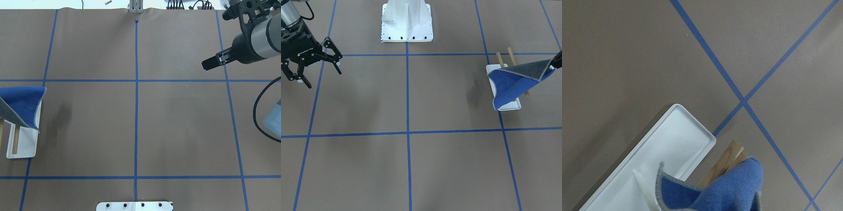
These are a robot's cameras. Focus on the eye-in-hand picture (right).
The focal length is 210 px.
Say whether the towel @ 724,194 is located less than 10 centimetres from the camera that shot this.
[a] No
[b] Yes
a
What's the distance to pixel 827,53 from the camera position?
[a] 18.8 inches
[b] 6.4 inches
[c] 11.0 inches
a
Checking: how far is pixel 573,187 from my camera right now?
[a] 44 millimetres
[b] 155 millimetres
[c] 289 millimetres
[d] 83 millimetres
c
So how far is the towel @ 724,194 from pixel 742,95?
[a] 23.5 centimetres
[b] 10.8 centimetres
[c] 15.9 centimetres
a
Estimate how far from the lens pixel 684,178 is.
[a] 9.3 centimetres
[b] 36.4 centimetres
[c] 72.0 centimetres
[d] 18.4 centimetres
b
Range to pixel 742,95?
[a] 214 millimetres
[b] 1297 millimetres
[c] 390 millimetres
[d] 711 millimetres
c
